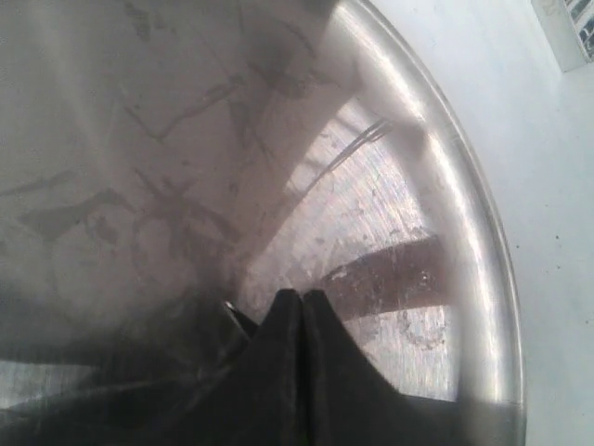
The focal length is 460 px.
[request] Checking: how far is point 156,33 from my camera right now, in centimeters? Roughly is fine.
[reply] I'd estimate 13 cm.
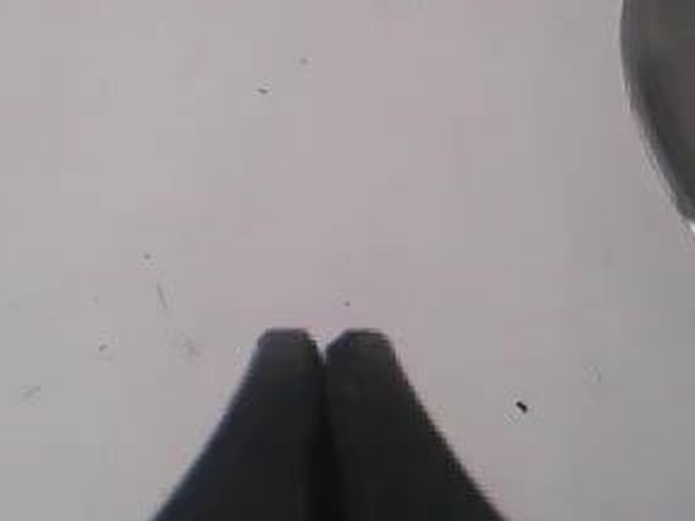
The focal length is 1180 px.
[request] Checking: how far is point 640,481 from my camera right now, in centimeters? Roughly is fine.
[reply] I'd estimate 24 cm.
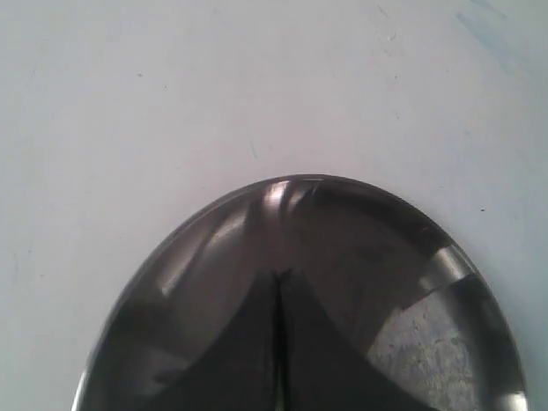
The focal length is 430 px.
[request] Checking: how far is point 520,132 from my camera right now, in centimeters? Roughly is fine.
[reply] I'd estimate 39 cm.
